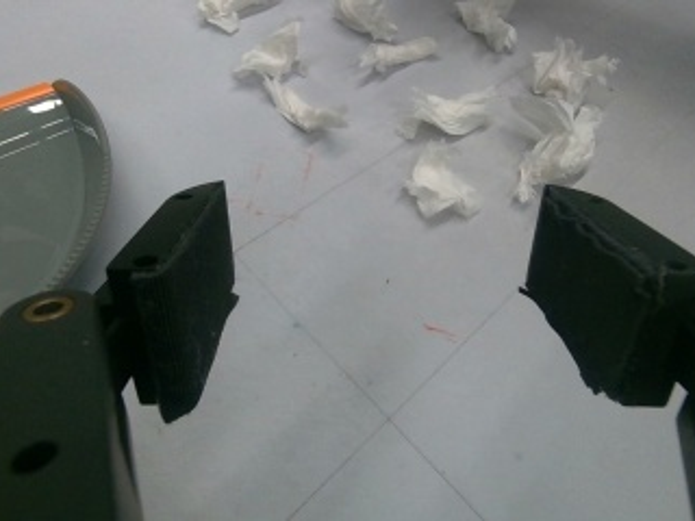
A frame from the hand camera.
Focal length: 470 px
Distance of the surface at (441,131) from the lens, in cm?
Looks like 25.7 cm.

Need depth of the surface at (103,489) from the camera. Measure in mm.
Approximately 48 mm.

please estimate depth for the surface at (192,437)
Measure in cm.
That's 15.9 cm.

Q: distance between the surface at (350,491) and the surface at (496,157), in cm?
I'd say 18.0 cm.

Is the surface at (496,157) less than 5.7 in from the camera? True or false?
false

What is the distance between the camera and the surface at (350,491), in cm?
The camera is 15.5 cm from the surface at (350,491).

